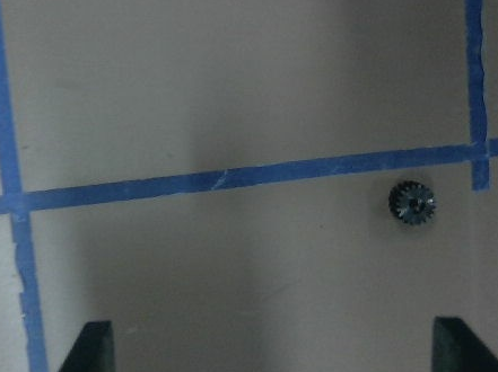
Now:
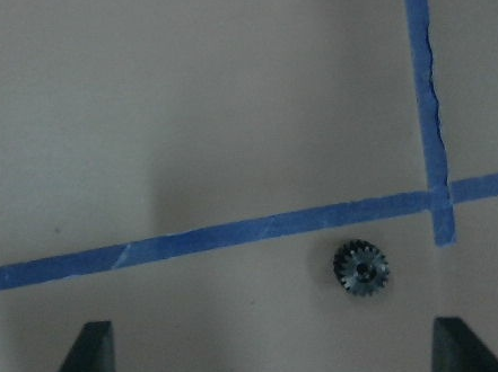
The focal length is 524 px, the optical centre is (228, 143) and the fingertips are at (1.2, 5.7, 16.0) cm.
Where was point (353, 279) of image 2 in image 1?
[405, 211]
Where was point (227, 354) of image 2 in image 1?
[297, 266]
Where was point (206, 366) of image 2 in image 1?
[278, 275]
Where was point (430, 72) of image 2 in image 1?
[480, 48]
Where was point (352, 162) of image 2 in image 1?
[410, 118]
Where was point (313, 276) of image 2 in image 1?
[372, 207]
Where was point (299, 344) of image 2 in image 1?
[357, 261]
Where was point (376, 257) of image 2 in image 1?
[425, 194]
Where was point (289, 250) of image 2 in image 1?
[354, 185]
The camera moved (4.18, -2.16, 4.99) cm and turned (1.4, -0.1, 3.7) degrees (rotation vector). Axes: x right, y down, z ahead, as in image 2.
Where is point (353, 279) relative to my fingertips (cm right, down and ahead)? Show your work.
Match in image 1: (405, 211)
Lens distortion: small
Without the rotation = (405, 211) rotated by (-1.4, 0.1, -3.7) degrees = (411, 212)
Parallax in y = 212 − 279 = -67 px
Pixels from centre = 212 − 143 = 69 px
Depth = (focal length × move down − pixels from centre × move ahead) ÷ parallax = (524 × (-2.16) − 69 × 4.99) ÷ (-67) = (-1131.84 − 344.31) ÷ (-67) = -1476.15 ÷ (-67) = 22.0 cm
Right of the camera = (x − centre x) × depth ÷ focal length = (353 − 228) × 22.0 ÷ 524 = 5.2 cm
Down from the camera = (y − centre y) × depth ÷ focal length = (279 − 143) × 22.0 ÷ 524 = 5.7 cm
From the fingertips = (right, down, depth) − fingertips = (5.2, 5.7, 22.0) − (1.2, 5.7, 16.0) = (4.0, 0.0, 6.0) cm
Would closing now pinch that exact spot? no
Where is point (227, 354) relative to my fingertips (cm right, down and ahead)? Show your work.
Match in image 1: (297, 266)
Lens distortion: small
Without the rotation = (297, 266) rotated by (-1.4, 0.1, -3.7) degrees = (307, 275)
Parallax in x = 307 − 227 = 80 px
Pixels from centre = 307 − 228 = 79 px
Depth = (focal length × move right − pixels from centre × move ahead) ÷ parallax = (524 × 4.18 − 79 × 4.99) ÷ 80 = (2190.32 − 394.21) ÷ 80 = 1796.11 ÷ 80 = 22.5 cm
Right of the camera = (x − centre x) × depth ÷ focal length = (227 − 228) × 22.5 ÷ 524 = 0.0 cm
Down from the camera = (y − centre y) × depth ÷ focal length = (354 − 143) × 22.5 ÷ 524 = 9.1 cm
From the fingertips = (right, down, depth) − fingertips = (0.0, 9.1, 22.5) − (1.2, 5.7, 16.0) = (-1.2, 3.4, 6.5) cm
Would closing now pinch that exact spot? no
